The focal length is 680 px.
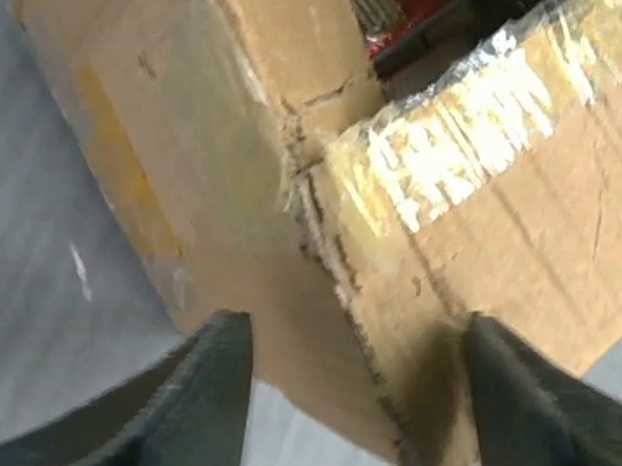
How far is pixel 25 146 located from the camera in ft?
0.917

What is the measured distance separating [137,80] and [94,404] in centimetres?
10.7

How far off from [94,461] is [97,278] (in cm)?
22.2

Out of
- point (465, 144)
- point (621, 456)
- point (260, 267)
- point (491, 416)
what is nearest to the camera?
point (621, 456)

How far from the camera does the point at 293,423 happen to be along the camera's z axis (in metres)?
0.307

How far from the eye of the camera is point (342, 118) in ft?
0.450

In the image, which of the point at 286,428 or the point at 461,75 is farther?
the point at 286,428

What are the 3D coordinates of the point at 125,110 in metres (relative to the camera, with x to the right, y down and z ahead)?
(-0.053, -0.035, 0.201)

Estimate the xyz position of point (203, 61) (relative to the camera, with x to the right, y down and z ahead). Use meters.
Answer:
(-0.022, -0.035, 0.142)

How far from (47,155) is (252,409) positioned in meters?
0.136

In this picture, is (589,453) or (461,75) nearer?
(589,453)

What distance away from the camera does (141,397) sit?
0.097 m

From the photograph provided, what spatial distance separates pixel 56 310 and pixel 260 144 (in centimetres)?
17.9

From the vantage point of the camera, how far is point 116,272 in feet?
0.942

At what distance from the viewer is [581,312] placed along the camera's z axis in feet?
0.484

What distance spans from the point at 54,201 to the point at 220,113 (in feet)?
0.528

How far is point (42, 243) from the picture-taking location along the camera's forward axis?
0.915ft

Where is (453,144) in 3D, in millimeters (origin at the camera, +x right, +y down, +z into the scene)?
(29, -18, 139)

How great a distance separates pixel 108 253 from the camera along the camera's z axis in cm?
28.7

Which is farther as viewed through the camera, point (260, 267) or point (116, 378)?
point (116, 378)

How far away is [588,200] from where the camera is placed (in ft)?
0.493

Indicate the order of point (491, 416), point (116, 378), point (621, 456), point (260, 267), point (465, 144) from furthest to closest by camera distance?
point (116, 378)
point (260, 267)
point (465, 144)
point (491, 416)
point (621, 456)

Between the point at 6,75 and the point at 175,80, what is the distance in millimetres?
152
